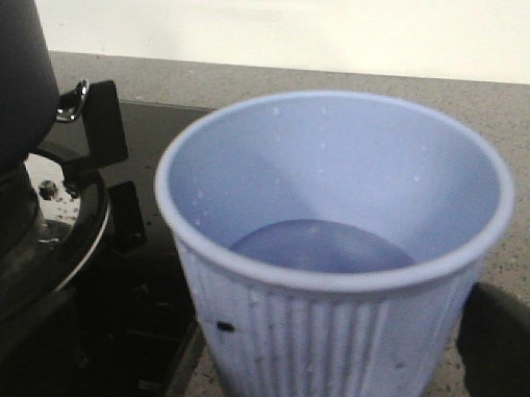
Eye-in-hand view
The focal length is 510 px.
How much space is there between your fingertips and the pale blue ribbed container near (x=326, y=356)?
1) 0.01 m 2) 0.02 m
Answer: 2
